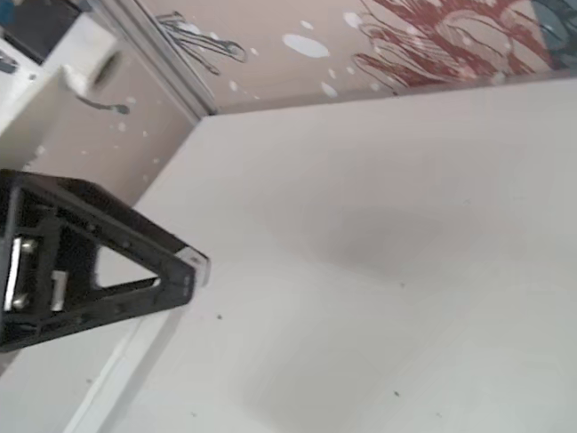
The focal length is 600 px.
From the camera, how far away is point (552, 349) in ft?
1.066

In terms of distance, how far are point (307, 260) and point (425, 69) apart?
22.7 cm

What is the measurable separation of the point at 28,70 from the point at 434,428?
27.2cm

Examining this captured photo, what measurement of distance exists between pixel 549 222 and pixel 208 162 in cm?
47.3

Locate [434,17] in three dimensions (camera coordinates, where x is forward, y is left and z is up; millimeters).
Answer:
(543, -135, 173)

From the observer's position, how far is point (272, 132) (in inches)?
27.50

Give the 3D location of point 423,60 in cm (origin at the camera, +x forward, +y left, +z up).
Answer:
(58.8, -13.5, 14.6)

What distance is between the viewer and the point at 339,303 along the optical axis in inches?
17.71

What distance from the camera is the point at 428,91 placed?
0.605 metres

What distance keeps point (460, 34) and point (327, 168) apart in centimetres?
16.8

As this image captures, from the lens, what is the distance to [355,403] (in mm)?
383

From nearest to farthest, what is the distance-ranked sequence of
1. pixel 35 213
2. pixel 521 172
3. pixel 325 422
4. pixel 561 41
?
pixel 35 213 < pixel 325 422 < pixel 521 172 < pixel 561 41

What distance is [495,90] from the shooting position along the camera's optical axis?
49.8cm

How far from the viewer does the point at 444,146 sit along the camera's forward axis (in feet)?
1.610

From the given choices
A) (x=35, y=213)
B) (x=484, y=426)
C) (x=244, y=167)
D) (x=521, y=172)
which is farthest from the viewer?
(x=244, y=167)

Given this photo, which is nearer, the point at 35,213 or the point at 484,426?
the point at 35,213

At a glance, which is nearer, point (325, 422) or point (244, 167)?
point (325, 422)

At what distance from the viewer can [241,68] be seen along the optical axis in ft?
2.621

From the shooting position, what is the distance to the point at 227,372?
479 millimetres

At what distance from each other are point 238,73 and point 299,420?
0.519 meters

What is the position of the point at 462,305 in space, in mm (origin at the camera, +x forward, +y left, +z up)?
(380, -111, -52)

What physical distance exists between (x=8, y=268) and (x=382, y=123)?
403mm
